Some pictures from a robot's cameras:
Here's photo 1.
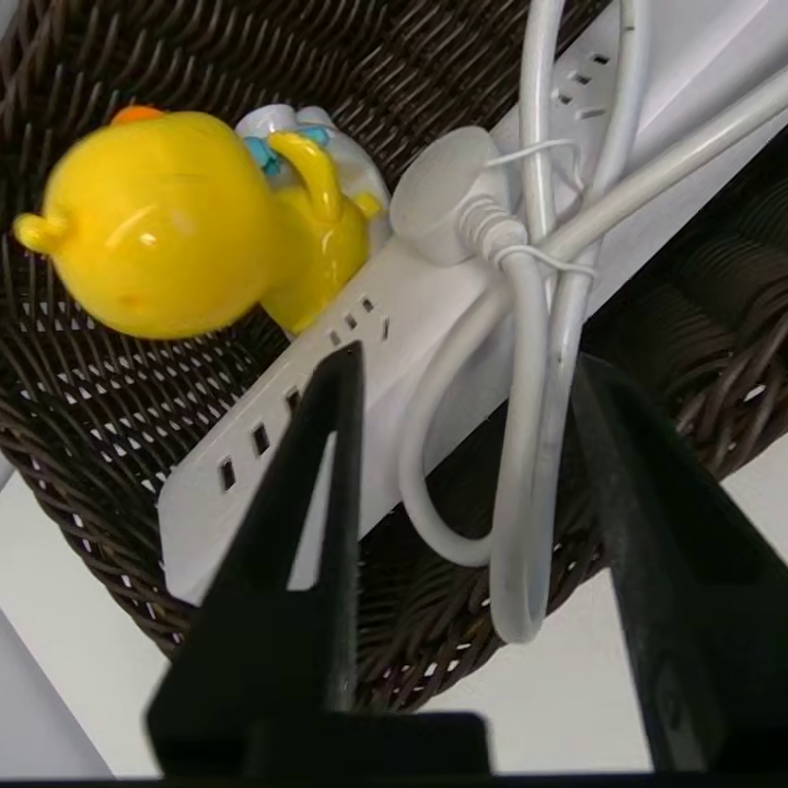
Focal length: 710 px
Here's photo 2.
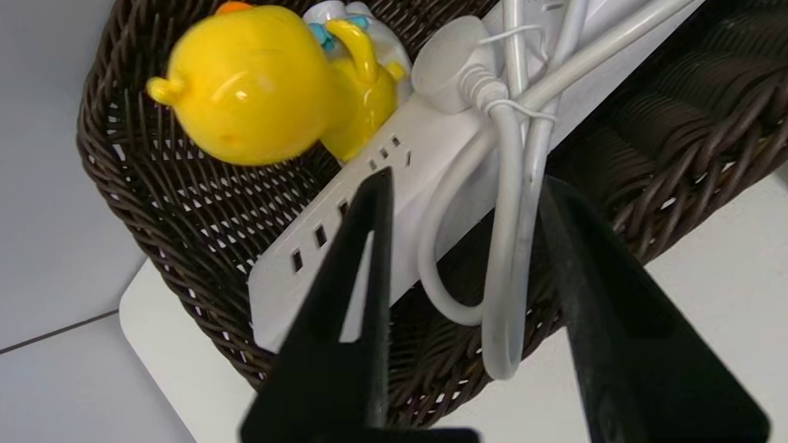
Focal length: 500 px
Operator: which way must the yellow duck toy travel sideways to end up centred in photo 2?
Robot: Right.
